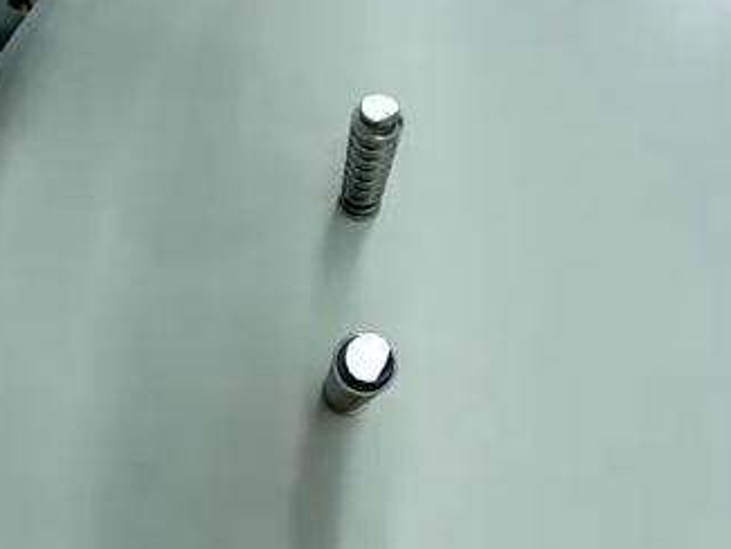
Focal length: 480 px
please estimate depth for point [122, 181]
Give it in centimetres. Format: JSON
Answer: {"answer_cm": 18.5}
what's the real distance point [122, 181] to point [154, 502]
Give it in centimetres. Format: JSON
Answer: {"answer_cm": 13.4}
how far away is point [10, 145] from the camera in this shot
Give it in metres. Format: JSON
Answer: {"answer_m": 0.188}
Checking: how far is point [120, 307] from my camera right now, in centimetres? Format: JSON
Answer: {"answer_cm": 16.4}
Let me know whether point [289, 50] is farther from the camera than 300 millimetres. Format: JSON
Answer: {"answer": false}
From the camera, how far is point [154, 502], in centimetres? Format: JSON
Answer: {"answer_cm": 13.9}
